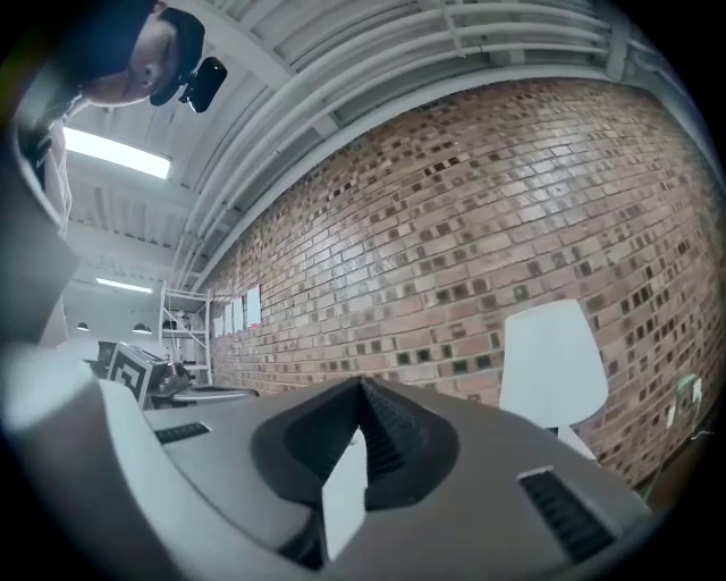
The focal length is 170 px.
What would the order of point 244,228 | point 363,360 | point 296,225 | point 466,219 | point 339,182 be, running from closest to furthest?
point 466,219 < point 363,360 < point 339,182 < point 296,225 < point 244,228

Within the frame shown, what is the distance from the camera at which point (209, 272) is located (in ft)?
6.47

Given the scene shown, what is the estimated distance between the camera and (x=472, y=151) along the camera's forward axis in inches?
21.02

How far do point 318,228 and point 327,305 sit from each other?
0.43 metres

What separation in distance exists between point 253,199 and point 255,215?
337mm

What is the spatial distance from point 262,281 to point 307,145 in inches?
48.17

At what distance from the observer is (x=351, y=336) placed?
68.7cm

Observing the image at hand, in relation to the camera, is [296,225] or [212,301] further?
[212,301]

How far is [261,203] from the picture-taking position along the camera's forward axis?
1.35 m

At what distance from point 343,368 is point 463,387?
46.2 cm

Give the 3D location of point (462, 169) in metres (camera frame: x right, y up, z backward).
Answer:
(0.402, 0.482, -0.552)

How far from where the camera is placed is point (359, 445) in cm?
47.3

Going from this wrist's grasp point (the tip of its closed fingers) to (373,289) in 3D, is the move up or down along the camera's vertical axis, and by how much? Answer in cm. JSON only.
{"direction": "up", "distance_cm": 4.8}

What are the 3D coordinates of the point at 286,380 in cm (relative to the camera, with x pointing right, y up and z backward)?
(-42.3, -51.1, -83.6)

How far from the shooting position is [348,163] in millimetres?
868

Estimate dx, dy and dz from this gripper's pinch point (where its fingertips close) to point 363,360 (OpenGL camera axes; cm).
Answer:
(1.0, -22.8, -53.5)

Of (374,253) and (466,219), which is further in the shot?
(374,253)

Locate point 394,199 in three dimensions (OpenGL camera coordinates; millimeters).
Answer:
(137, 390, -688)

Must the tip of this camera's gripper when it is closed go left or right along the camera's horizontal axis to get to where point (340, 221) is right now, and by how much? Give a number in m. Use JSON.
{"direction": "left", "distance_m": 0.102}

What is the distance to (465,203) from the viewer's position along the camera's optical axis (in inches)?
21.14

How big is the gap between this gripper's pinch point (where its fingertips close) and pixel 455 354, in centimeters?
51.2

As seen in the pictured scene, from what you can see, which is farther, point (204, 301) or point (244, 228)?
point (204, 301)

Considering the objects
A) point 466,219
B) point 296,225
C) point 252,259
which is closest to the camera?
point 466,219

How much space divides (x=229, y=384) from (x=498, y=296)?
6.615ft

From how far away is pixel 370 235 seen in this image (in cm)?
71.8

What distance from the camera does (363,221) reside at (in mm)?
746

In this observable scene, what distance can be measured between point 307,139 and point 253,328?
160.6cm
